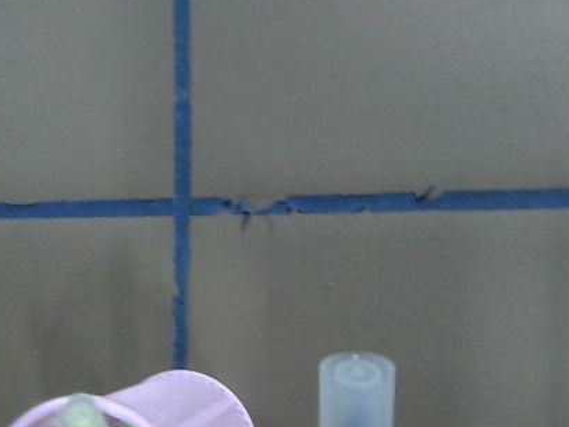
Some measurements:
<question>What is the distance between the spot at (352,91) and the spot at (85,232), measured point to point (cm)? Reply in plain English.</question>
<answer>distance from the spot at (352,91) to the spot at (85,232) is roughly 16.8 centimeters</answer>
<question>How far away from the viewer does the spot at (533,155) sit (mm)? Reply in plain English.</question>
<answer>The spot at (533,155) lies at roughly 308 millimeters from the camera.</answer>
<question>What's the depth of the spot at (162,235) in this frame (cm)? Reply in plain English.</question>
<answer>Measured from the camera, the spot at (162,235) is 35.2 centimeters away.</answer>
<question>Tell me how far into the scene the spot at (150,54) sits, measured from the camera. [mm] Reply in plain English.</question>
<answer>The spot at (150,54) is at a depth of 364 millimeters.</answer>
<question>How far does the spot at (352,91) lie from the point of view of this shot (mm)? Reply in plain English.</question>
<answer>In this image, the depth of the spot at (352,91) is roughly 333 millimeters.</answer>
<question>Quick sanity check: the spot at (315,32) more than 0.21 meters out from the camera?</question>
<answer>Yes</answer>
